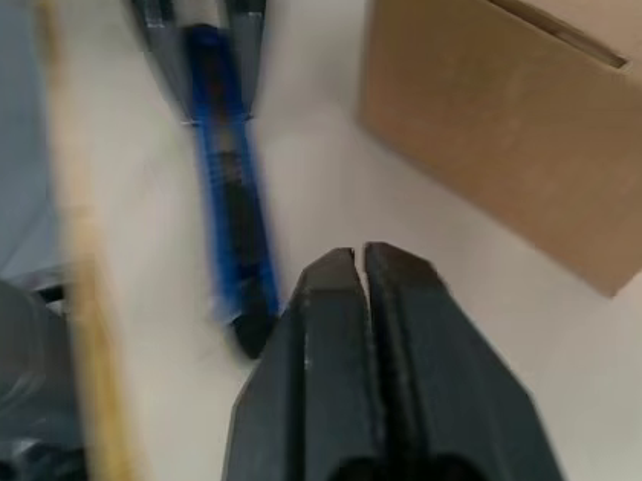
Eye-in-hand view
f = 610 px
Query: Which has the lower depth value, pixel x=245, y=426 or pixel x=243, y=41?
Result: pixel x=245, y=426
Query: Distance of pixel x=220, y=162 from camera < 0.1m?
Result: no
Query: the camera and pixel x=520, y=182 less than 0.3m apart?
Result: yes
